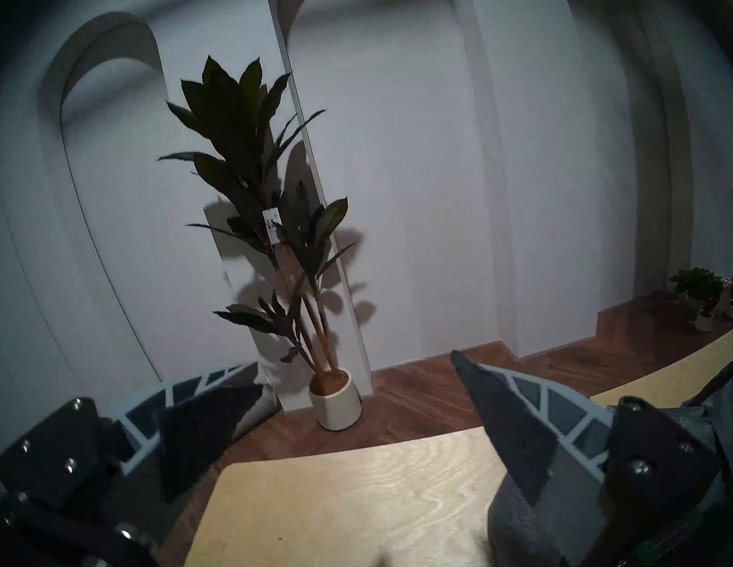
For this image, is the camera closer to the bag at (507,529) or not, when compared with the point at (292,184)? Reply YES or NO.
YES
